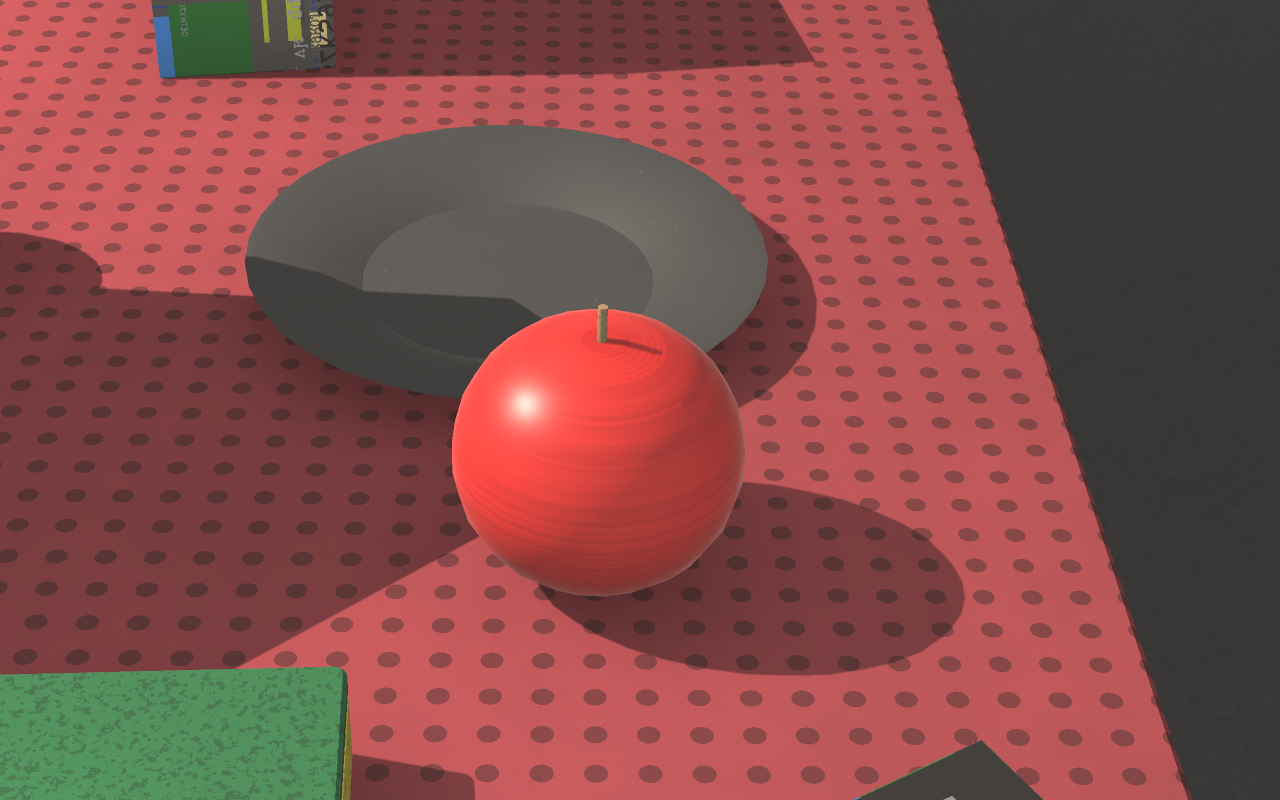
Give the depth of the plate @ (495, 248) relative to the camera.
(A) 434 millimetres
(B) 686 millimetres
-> B
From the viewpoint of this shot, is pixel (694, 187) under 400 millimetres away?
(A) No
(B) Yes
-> A
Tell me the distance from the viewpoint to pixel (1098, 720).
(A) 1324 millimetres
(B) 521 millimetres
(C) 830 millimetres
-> B
